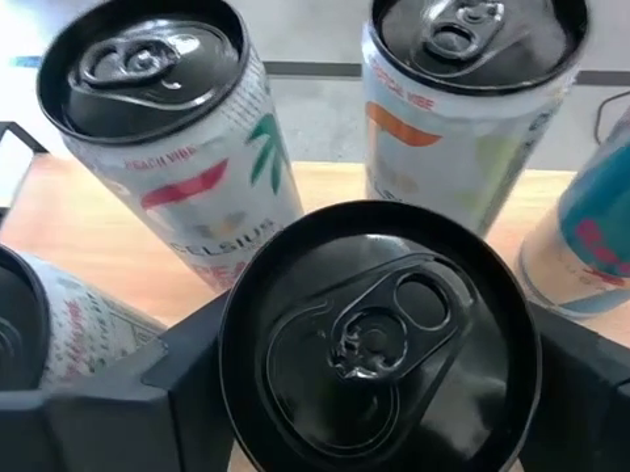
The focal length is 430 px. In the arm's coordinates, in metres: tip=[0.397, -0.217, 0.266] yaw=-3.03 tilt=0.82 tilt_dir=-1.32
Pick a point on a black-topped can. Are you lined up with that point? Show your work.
Black-topped can: pixel (376, 328)
Where the gripper would land if lowered straight down: (375, 308)
Error right in the image ≈ 0.002 m
Error up in the image ≈ -0.011 m
Image right, in the arm's axes = (cos(yaw), sin(yaw)) = (cos(-3.03), sin(-3.03)) = (-0.994, -0.111)
Image up, in the arm's axes = (-sin(yaw), cos(yaw)) = (0.111, -0.994)
Move = error right × image right + error up × image up = 0.002 × (-0.994, -0.111) + (-0.011) × (0.111, -0.994) = (-0.003, 0.011) m
Target = tip + move = (0.397, -0.217) + (-0.003, 0.011) = (0.394, -0.206) m
Length of the move = √((-0.003)² + 0.011²) = 0.011 m
Lined up (within 0.02 m)? 0.011 < 0.02, so yes
